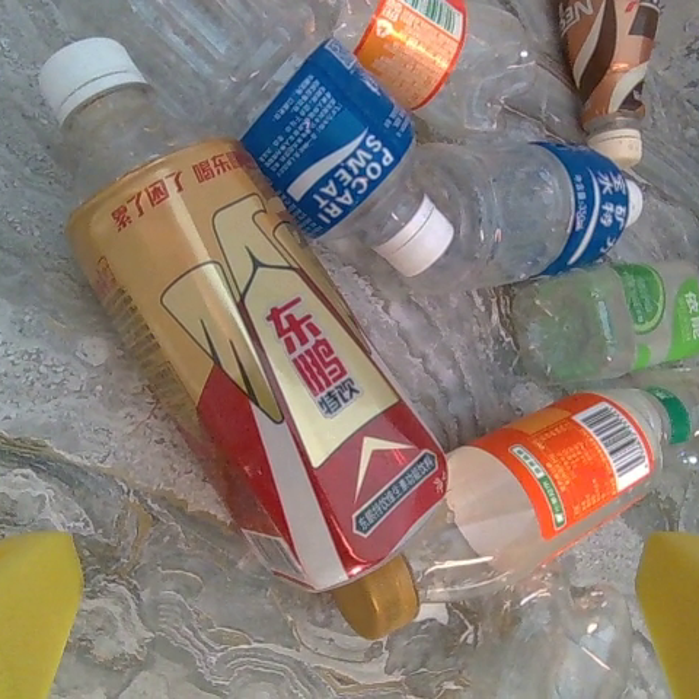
hey, quick one: if someone slid the blue Pocari Sweat bottle at column 326, row 139 over to the brown label bottle at column 612, row 60, would it be getting closer to the camera or farther from it?
Farther.
For the gripper to distance itself from the brown label bottle at column 612, row 60, does it need to move left or right?
Left.
If the robot picked up the brown label bottle at column 612, row 60 and carried it to the red-and-gold label bottle at column 271, row 379, would that object end up farther from the camera or closer to it than where it started?
Closer.
In the camera frame, which vertical direction should the end effector take to move away from the blue Pocari Sweat bottle at column 326, row 139: up or down?
Down.
left or right: which way does the blue Pocari Sweat bottle at column 326, row 139 go to reach the orange label bottle at column 554, row 474?
Right.
Would a robot that picked up the brown label bottle at column 612, row 60 and carried it to the orange label bottle at column 554, row 474 need to move it farther from the camera or closer to the camera?
Closer.
In image coordinates, is the red-and-gold label bottle at column 271, row 379 located right or left of the green label bottle at column 619, row 313?
Left.
In image coordinates, must the brown label bottle at column 612, row 60 move up or down to reach the red-and-gold label bottle at column 271, row 379?
Down.
